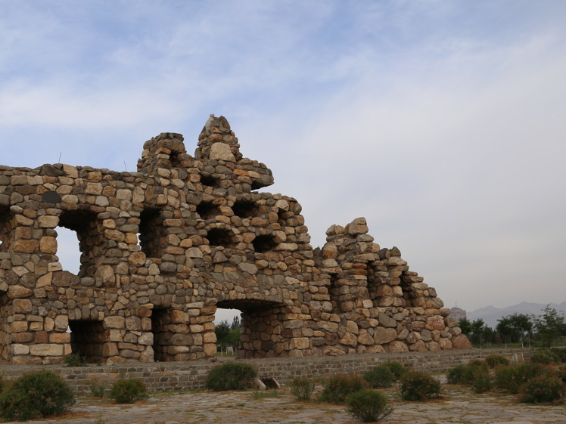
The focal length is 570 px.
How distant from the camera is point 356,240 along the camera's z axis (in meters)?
19.8

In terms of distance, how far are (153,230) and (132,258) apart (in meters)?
1.67

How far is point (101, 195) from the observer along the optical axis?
46.5 ft

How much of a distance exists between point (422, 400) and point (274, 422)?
3.43 m

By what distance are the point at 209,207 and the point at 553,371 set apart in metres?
9.80

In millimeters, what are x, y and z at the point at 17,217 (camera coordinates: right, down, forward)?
(-6248, 122, 12838)

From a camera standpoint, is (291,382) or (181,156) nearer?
(291,382)

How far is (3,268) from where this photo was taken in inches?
488

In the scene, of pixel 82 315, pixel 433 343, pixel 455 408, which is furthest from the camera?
pixel 433 343

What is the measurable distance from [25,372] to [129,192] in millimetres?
6219

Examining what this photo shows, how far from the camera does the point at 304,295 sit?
57.7ft

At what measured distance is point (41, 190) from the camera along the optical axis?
13248 mm

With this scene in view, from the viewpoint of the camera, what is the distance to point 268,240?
1787cm

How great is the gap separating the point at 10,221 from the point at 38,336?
2975mm

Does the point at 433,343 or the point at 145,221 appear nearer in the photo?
the point at 145,221

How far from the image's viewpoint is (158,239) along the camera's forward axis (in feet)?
50.6

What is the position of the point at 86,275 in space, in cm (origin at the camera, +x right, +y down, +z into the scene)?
(-523, 169, 1471)

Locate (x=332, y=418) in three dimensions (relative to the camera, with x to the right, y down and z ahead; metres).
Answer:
(0.66, 2.80, 7.78)

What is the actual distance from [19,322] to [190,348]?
173 inches

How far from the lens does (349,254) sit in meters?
19.6

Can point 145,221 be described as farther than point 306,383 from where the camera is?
Yes

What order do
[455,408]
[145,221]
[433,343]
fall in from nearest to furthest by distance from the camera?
[455,408] → [145,221] → [433,343]

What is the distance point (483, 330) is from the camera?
131 feet
